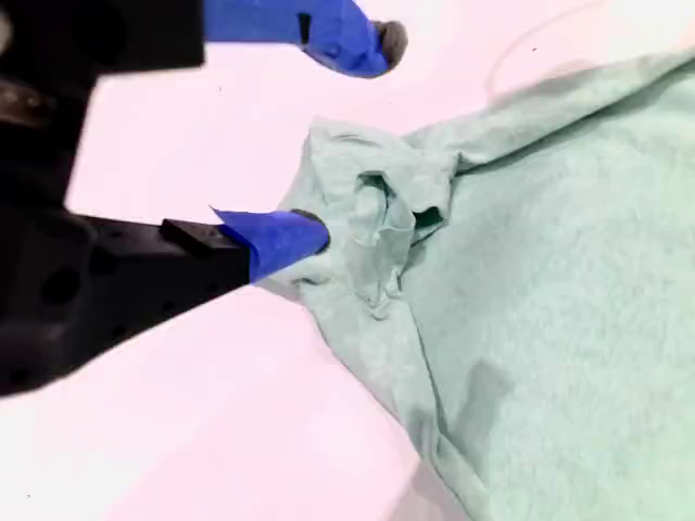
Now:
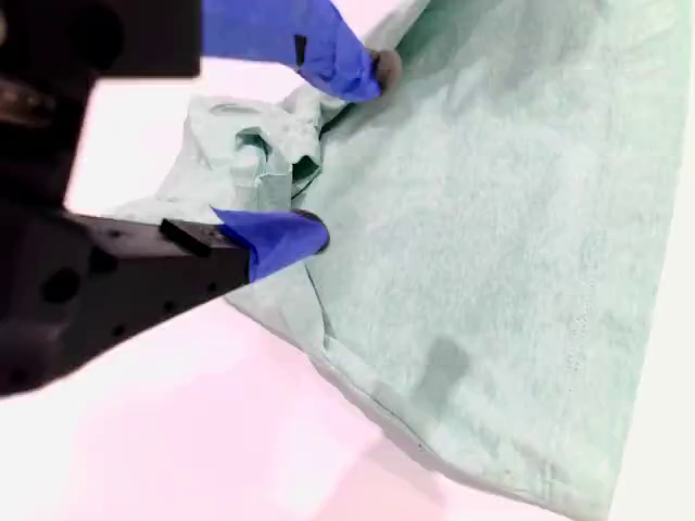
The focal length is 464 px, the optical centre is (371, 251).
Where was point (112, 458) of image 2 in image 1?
[259, 466]
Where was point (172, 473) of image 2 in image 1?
[330, 491]
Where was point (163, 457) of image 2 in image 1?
[316, 472]
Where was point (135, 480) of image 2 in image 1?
[288, 493]
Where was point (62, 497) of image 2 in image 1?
[210, 503]
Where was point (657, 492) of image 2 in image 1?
out of view
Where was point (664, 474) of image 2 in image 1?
out of view
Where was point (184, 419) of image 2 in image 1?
[333, 431]
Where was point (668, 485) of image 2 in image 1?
out of view
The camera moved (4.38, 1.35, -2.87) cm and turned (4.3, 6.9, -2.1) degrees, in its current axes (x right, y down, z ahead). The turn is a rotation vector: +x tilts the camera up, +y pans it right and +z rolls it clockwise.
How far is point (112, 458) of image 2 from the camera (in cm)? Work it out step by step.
Same point in image 1: (259, 466)
Lens distortion: too large to triangulate
Depth ≈ 23.5 cm
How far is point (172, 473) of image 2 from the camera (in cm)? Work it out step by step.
Same point in image 1: (330, 491)
Lens distortion: too large to triangulate
Depth ≈ 21.0 cm
